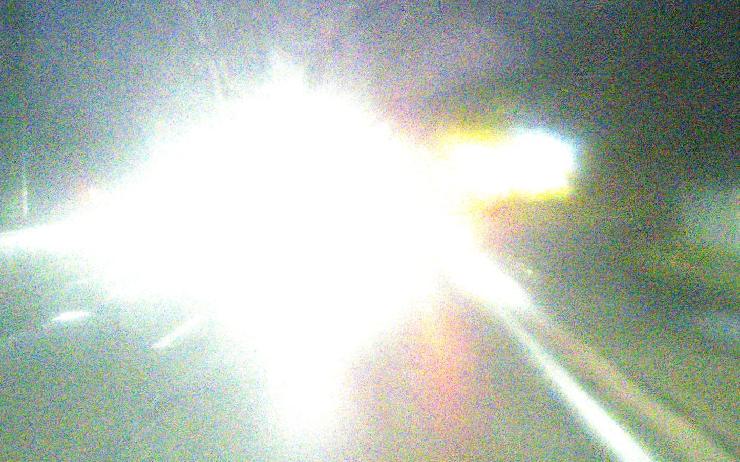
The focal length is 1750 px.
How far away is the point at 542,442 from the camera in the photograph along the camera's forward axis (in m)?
10.3

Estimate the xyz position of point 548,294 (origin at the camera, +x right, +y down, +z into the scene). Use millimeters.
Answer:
(7230, 2589, 71123)

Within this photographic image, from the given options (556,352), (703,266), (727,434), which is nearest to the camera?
(727,434)

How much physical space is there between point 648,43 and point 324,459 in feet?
81.4

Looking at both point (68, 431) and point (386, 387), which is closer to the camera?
point (68, 431)

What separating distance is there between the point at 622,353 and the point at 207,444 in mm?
5158

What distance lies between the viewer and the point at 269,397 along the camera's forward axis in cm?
1306

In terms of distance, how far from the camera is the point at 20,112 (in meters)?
41.3

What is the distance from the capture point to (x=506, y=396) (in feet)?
40.8

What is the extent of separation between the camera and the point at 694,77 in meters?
34.3

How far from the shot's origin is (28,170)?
41257 mm

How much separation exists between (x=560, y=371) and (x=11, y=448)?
5.41 metres

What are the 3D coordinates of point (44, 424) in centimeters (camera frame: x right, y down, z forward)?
(-211, 125, 1142)

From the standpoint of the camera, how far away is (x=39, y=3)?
41.2m

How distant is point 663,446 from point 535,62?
176ft

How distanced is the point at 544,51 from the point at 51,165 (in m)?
33.3

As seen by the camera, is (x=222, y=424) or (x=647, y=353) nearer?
(x=222, y=424)

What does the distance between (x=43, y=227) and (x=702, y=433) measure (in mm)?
32741

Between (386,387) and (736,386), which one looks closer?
(736,386)

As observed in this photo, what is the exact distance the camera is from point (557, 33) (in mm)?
62614

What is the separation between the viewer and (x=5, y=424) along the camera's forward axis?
11432mm

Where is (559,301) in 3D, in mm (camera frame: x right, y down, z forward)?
(7686, 2825, 71098)

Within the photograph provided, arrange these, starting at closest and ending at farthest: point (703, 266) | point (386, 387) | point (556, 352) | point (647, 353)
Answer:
point (386, 387)
point (647, 353)
point (556, 352)
point (703, 266)
